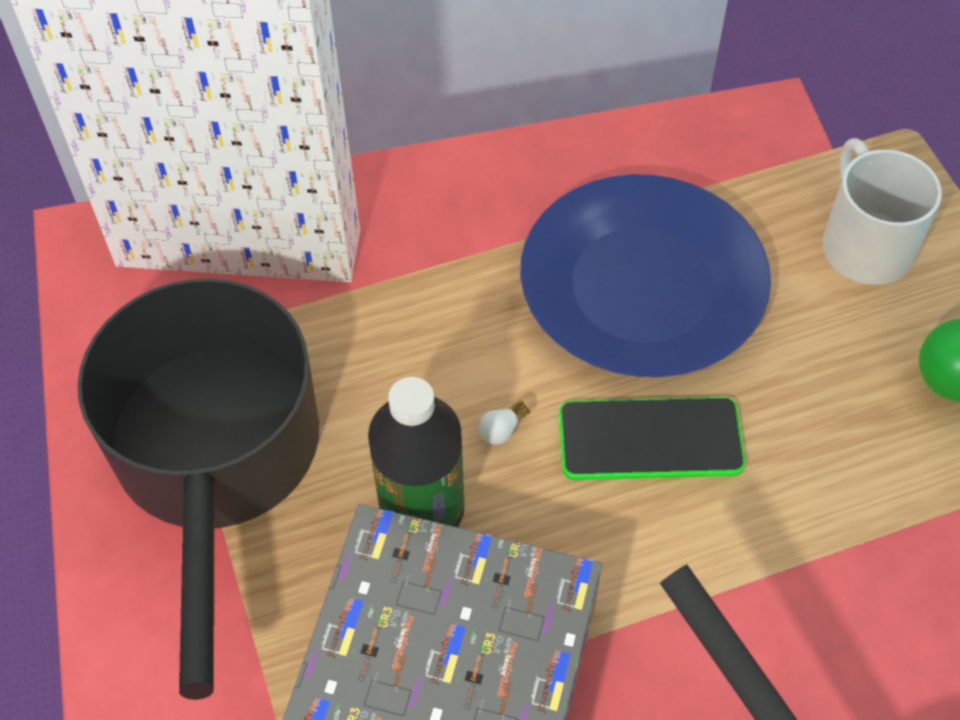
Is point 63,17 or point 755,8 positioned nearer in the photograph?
point 63,17

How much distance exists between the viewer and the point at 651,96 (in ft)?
5.199

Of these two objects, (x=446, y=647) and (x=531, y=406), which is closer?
(x=446, y=647)

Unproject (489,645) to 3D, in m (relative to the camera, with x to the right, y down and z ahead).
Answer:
(0.006, 0.191, 0.913)

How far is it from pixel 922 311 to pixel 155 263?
65.0cm

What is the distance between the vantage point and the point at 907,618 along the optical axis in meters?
1.003

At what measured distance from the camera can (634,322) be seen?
3.731 ft

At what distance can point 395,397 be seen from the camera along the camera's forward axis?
91.1 cm

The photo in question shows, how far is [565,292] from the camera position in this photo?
115.1 cm

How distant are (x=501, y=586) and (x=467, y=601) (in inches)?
1.01

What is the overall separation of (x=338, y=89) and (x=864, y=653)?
56.9 centimetres

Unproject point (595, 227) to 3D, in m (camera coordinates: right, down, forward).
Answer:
(0.100, -0.115, 1.186)

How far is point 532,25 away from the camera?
57.01 inches

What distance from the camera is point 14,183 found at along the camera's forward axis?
2.039 metres

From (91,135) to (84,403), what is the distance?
0.204m

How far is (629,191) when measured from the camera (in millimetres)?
1195

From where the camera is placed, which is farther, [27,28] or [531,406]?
[531,406]
